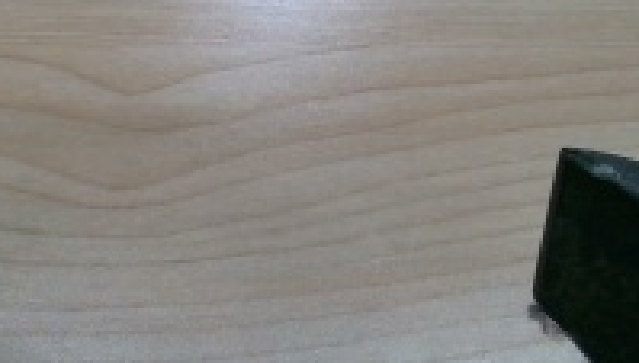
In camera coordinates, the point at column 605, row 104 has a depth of 17.7 centimetres.
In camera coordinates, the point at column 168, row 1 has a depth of 16.4 centimetres.
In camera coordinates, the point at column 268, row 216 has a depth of 13.5 centimetres.
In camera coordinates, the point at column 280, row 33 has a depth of 16.6 centimetres.
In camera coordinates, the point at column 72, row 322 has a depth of 11.2 centimetres.
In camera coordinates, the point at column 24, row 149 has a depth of 13.0 centimetres.
